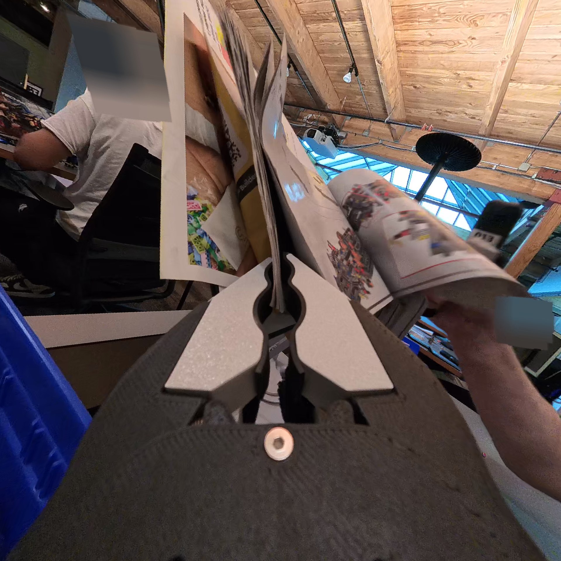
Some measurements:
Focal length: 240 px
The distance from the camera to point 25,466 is 5.4 in.
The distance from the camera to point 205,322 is 3.3 in.
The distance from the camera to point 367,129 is 182.4 in.
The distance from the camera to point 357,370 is 2.7 in.
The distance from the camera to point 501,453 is 13.4 in.
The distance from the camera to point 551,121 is 110.8 in.
